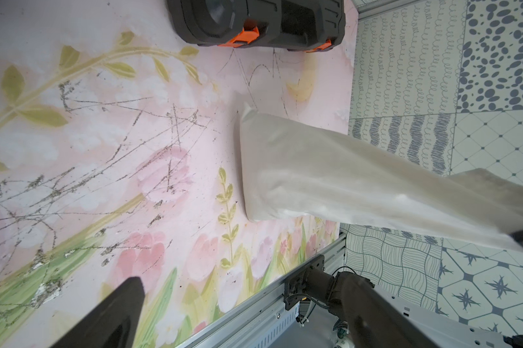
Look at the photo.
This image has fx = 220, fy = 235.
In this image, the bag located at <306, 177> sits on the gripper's right.
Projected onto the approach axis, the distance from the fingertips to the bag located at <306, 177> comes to 17.7 centimetres.
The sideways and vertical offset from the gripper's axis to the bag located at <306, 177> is 8.0 centimetres right and 5.0 centimetres down.
